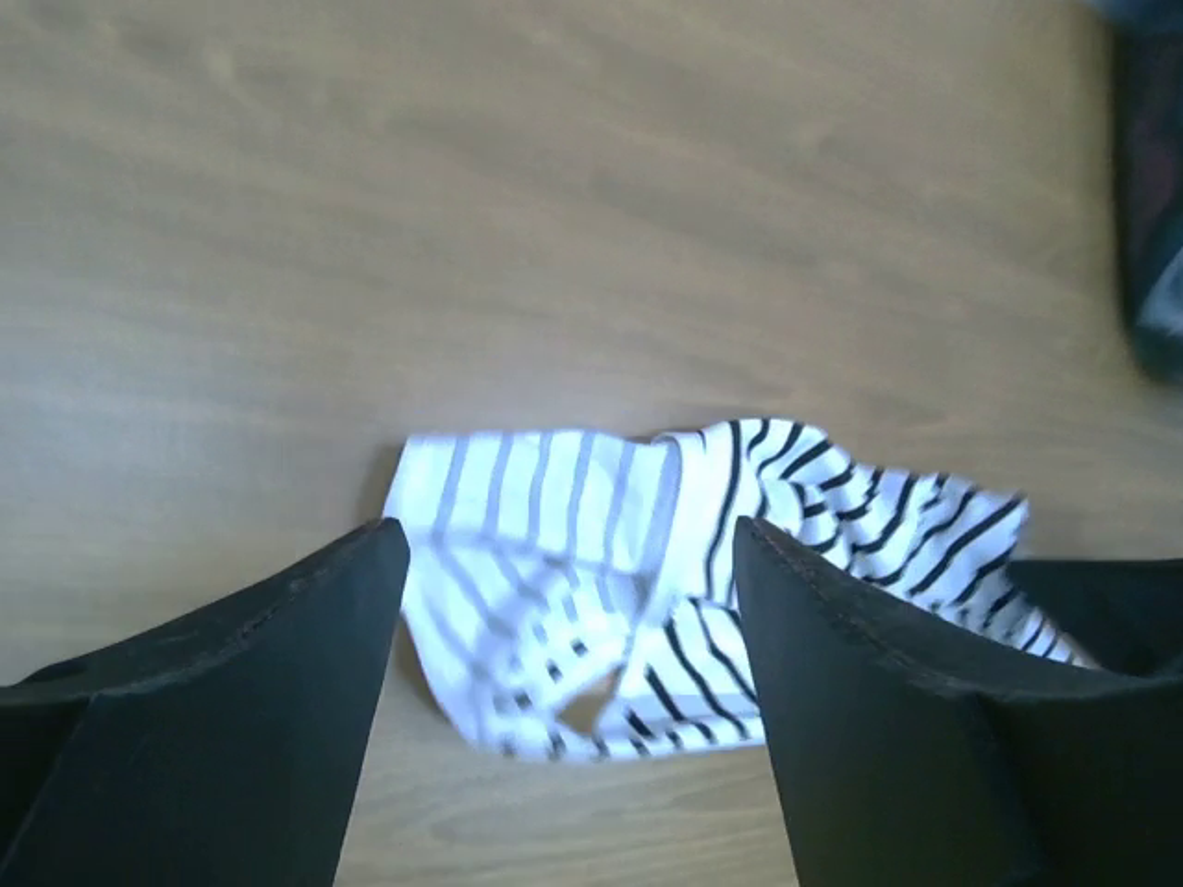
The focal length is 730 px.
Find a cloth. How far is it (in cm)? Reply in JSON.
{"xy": [573, 549], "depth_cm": 30.2}
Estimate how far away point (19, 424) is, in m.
0.217
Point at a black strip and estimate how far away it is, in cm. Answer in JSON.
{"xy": [732, 481], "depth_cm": 33.5}
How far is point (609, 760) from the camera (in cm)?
31.2
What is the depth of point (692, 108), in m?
0.355
